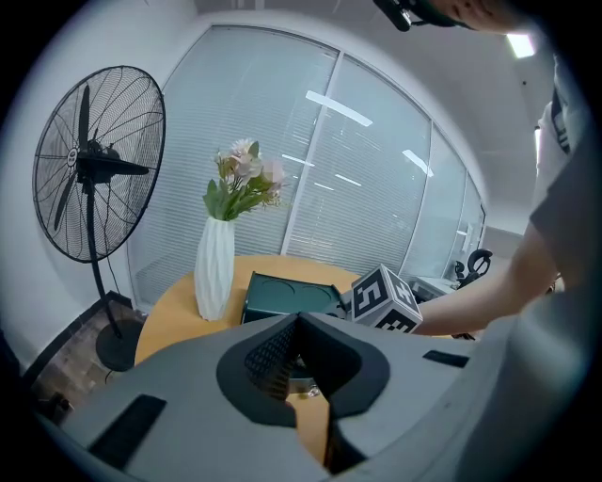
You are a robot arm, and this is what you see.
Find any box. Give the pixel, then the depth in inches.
(282, 297), 12.3 inches
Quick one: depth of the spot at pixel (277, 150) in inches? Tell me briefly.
28.1 inches, roughly.
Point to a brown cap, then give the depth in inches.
I can't find the brown cap in this picture.
